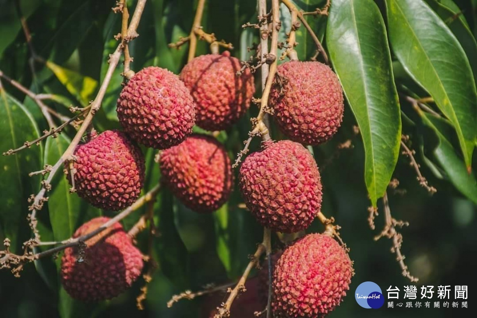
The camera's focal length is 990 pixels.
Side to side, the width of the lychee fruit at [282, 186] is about 1.2 in.
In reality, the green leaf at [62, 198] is 0.9 in wide.
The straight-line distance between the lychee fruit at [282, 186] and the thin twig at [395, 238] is 2.9 in.
